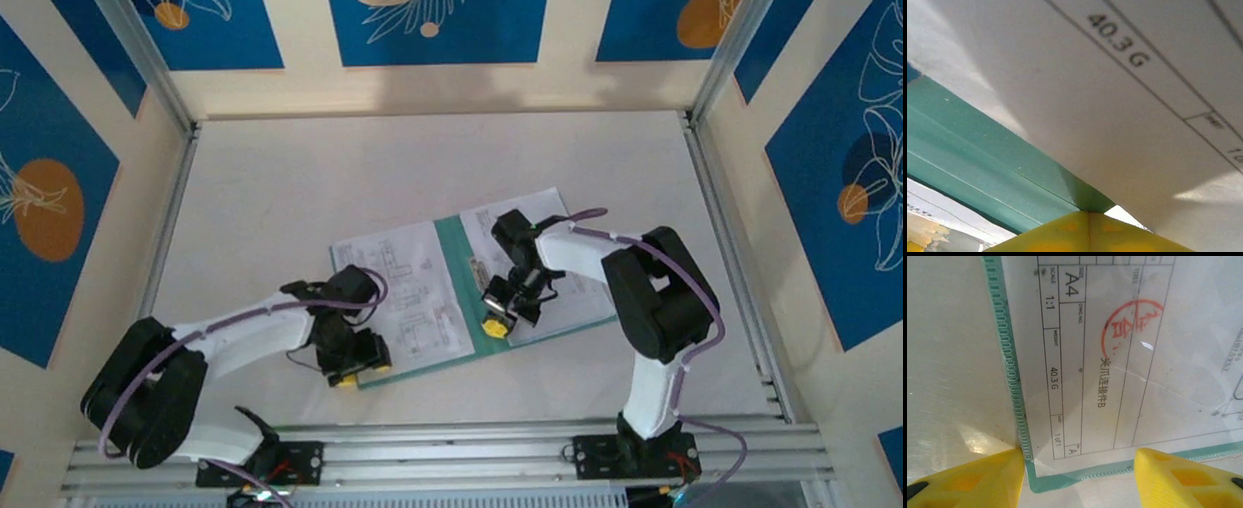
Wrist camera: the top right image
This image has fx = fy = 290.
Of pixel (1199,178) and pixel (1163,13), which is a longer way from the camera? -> Pixel (1199,178).
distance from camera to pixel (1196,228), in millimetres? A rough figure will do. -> 80 mm.
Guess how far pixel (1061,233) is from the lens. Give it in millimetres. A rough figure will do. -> 75 mm.
